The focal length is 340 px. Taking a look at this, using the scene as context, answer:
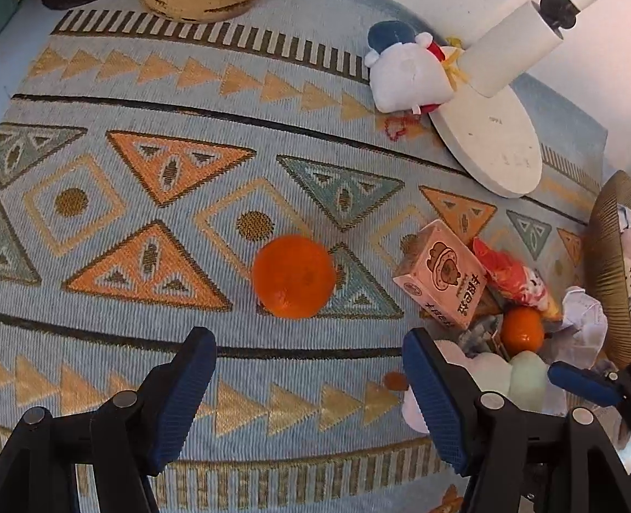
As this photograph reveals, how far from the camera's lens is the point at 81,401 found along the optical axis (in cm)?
12.1

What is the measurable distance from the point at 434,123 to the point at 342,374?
192 mm

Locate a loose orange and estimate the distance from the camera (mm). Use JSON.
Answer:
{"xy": [294, 275], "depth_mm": 142}

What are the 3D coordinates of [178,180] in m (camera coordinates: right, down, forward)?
(-0.071, -0.039, 0.162)

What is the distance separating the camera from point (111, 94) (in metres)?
0.154

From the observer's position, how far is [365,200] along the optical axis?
0.202 metres

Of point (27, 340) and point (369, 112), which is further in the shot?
point (369, 112)

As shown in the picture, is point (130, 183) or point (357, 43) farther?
point (357, 43)

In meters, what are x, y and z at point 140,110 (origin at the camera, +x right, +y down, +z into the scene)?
(-0.099, -0.082, 0.160)

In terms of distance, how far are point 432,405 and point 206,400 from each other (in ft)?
0.353

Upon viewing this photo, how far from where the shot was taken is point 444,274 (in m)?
0.188

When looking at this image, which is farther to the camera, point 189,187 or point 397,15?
point 397,15

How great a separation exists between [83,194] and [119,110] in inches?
2.14

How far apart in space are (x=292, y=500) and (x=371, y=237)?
0.522 ft

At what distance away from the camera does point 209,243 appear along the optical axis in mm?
162

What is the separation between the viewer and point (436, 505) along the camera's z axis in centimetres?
17.8

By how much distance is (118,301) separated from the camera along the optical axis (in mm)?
140

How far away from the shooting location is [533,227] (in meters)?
0.271
